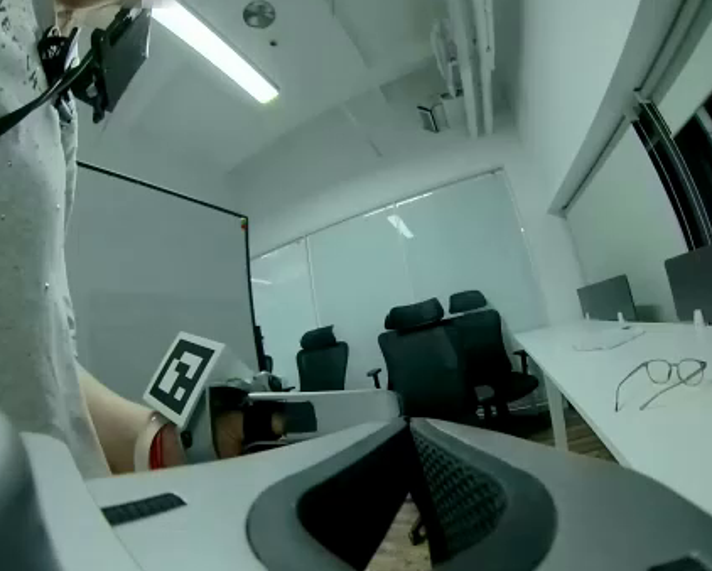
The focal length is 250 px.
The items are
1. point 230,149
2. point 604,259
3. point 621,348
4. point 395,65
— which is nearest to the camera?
point 621,348

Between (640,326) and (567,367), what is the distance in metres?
0.567

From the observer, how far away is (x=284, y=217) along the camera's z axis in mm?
3438

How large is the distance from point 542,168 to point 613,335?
5.739 feet

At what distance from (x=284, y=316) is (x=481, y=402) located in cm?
269.1

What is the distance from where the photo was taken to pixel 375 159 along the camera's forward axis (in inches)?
114.29

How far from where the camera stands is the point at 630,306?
85.3cm

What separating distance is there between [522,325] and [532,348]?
3.521ft

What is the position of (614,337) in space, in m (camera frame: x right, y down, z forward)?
(1.066, 0.218, 0.723)

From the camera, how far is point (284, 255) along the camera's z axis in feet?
11.078

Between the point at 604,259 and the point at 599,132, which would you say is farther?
the point at 604,259

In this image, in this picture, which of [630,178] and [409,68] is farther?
[409,68]

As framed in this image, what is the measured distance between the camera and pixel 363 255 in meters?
2.833

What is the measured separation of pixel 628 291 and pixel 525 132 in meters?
1.898

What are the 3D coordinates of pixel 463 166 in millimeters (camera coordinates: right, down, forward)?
(1104, -1292, 2429)

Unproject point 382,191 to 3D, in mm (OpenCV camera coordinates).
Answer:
(276, -1069, 2816)

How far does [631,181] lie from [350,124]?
3.170 metres

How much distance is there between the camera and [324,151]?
3.246m

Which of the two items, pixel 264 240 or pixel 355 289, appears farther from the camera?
pixel 264 240

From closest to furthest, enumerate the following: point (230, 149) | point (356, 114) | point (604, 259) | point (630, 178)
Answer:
point (630, 178)
point (604, 259)
point (356, 114)
point (230, 149)

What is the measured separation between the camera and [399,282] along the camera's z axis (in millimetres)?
2611

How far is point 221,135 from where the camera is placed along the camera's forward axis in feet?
10.494

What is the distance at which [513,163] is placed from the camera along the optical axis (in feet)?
7.156
